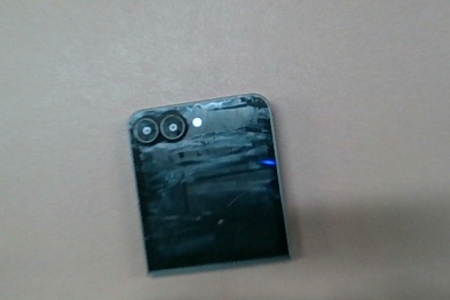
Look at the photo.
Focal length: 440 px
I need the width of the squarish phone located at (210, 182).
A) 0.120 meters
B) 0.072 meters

B)

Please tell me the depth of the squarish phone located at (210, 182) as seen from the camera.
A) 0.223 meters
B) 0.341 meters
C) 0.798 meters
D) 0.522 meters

A)

